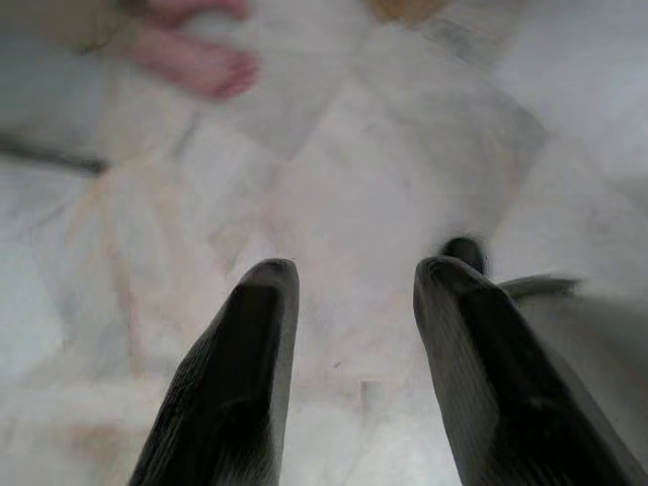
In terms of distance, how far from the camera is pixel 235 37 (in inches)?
30.64

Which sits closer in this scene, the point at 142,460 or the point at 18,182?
the point at 142,460

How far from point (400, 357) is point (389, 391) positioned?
5.3cm

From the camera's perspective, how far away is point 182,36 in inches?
30.04

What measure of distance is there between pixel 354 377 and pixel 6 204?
0.793 m

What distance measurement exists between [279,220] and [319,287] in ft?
0.415

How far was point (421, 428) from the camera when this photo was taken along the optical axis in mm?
605

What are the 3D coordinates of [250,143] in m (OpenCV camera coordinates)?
(-0.132, -0.169, 0.708)

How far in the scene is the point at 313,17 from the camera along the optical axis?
734 mm

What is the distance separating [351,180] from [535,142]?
0.281 m

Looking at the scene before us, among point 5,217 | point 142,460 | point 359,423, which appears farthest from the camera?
point 5,217

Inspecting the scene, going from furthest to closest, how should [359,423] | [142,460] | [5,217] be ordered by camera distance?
[5,217]
[359,423]
[142,460]

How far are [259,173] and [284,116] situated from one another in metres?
0.106

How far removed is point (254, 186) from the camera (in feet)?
2.265

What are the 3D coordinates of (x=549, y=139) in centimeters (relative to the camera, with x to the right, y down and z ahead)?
(33.2, -15.3, 61.2)

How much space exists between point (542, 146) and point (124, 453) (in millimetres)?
881

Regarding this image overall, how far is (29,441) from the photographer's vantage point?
0.809 meters

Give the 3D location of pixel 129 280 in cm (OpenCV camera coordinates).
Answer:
(-36.0, 7.1, 74.4)

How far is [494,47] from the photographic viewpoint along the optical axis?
0.638m

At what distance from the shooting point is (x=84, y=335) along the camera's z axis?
0.765m

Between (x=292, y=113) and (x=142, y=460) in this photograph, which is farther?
(x=292, y=113)

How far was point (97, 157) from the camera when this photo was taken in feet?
2.685

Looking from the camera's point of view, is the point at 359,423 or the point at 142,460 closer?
the point at 142,460
